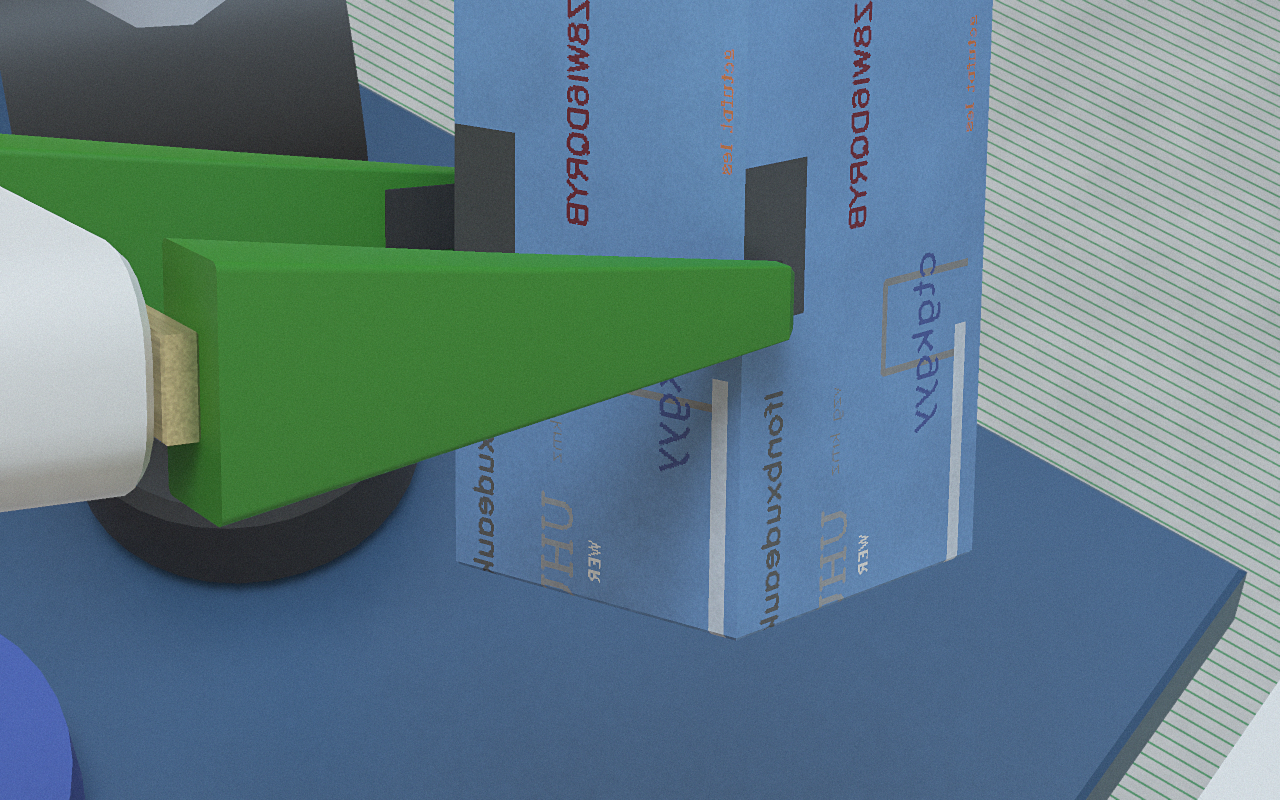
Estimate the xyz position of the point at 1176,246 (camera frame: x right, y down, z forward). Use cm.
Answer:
(36.1, -10.3, 213.3)

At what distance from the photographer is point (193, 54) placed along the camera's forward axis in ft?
2.405

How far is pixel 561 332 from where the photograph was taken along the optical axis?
0.495 meters

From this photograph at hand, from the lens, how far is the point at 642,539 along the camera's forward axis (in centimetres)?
55.2

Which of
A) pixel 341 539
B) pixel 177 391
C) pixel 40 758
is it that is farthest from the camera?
pixel 341 539

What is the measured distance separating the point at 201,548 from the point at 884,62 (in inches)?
14.31

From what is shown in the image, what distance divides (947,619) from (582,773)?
110mm

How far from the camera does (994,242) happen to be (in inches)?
84.07

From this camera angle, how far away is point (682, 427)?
54.1 cm

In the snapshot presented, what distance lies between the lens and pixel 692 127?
527mm

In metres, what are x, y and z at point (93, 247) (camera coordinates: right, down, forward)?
(-0.081, -0.023, 0.468)

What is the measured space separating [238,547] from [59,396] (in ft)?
1.318

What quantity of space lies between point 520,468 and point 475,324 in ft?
0.286

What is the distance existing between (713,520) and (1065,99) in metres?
1.710

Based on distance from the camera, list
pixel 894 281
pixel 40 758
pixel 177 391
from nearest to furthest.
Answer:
pixel 177 391 < pixel 894 281 < pixel 40 758

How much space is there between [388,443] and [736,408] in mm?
76

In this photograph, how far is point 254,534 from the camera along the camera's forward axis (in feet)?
2.794

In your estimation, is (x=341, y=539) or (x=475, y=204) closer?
(x=475, y=204)

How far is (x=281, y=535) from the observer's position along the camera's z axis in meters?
0.855

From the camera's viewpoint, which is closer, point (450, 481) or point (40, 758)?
point (40, 758)

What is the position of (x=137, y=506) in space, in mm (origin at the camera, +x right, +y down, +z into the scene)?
(-135, 29, 852)

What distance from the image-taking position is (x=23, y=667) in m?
0.831
